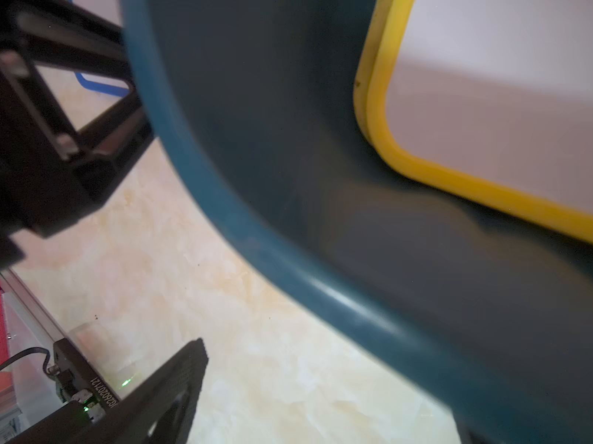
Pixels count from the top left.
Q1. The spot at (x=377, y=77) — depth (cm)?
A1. The estimated depth of the spot at (x=377, y=77) from the camera is 7.6cm.

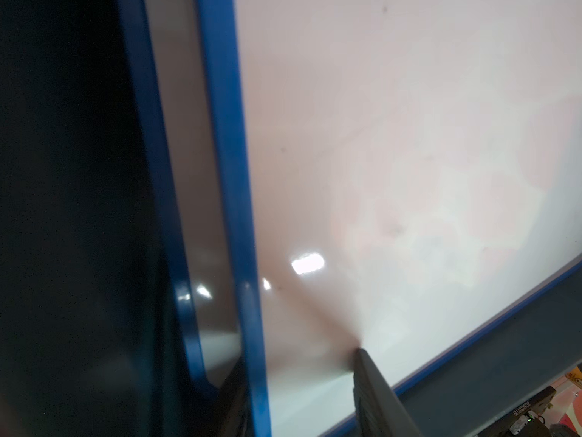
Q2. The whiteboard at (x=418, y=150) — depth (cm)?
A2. The estimated depth of the whiteboard at (x=418, y=150) from the camera is 5.9cm.

